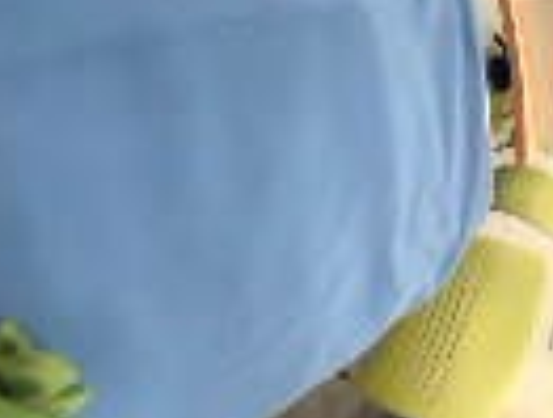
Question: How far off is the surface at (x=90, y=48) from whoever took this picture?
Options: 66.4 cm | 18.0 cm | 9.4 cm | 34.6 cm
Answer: 9.4 cm

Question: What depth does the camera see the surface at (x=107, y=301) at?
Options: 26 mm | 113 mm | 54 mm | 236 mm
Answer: 113 mm

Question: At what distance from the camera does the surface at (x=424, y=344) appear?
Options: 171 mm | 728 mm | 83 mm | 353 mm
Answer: 728 mm

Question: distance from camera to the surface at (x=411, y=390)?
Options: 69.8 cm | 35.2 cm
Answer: 69.8 cm

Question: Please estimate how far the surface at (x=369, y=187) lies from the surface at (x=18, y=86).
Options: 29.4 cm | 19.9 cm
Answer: 19.9 cm

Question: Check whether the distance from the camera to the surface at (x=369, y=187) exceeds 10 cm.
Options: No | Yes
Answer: Yes

